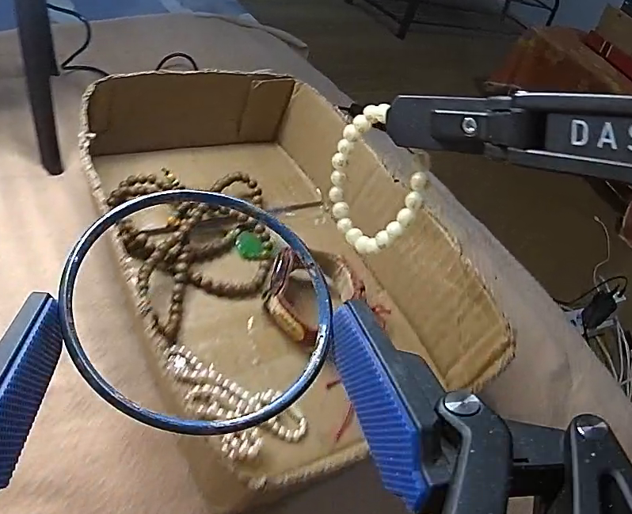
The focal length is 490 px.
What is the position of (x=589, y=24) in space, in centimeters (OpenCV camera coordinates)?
(172.0, -123.3, 233.4)

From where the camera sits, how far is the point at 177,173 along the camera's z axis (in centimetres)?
32.4

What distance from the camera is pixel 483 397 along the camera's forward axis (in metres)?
0.299

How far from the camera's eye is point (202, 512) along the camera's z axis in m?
0.197

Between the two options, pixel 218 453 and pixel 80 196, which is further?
pixel 80 196

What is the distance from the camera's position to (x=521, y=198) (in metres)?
1.186

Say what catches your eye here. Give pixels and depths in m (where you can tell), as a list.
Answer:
- green pendant (252,245): 0.300 m
- pale bead chain (240,412)
- cardboard box (470,289): 0.272 m
- thin dark bangle (196,309)
- cream bead bracelet (375,186)

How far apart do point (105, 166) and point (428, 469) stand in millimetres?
297

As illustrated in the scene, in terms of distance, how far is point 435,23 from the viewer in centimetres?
197.7

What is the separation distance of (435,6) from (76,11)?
215.4cm

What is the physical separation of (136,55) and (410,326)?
0.354 m

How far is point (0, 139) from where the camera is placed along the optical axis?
11.57 inches

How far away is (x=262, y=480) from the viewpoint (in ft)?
0.499

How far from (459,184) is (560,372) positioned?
841 millimetres

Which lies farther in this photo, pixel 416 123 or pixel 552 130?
pixel 416 123

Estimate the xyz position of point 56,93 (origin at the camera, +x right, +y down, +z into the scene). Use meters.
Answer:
(-0.216, -0.136, 0.352)

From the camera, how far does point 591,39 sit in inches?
59.51

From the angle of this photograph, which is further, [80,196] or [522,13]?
[522,13]
